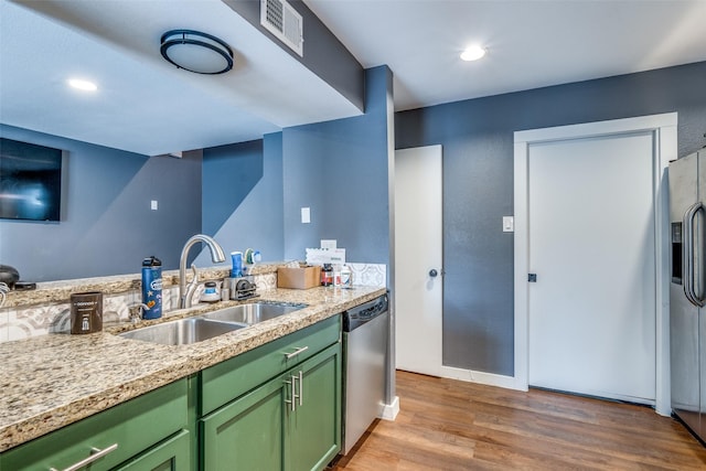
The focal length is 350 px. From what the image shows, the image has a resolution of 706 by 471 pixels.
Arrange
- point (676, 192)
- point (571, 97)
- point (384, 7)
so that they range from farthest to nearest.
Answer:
point (571, 97) > point (676, 192) > point (384, 7)

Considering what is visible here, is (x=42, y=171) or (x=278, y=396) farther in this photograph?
(x=42, y=171)

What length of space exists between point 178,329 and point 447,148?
2470 millimetres

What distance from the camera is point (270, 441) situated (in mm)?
1321

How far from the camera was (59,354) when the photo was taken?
102cm

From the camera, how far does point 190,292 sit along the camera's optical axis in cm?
168

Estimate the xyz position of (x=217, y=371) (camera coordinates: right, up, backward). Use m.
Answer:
(-0.42, -0.42, -1.09)

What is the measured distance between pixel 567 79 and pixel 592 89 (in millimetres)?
201

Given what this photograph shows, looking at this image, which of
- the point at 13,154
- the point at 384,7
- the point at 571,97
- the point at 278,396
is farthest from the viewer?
the point at 13,154

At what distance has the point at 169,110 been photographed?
301 cm

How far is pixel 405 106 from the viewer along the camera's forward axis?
123 inches

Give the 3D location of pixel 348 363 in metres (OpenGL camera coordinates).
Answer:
(-0.03, -0.69, -1.88)

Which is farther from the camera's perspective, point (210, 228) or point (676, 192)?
point (210, 228)

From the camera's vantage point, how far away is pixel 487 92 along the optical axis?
282 cm

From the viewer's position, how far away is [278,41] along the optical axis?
64.3 inches

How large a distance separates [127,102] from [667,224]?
13.6ft

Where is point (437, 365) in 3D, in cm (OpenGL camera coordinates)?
(73, -113, -304)

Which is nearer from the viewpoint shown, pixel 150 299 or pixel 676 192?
pixel 150 299

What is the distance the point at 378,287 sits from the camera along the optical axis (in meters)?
2.40

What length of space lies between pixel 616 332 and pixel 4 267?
3.51m

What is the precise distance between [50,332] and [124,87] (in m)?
2.01

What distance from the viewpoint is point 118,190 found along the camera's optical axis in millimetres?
4438

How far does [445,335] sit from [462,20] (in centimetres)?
234
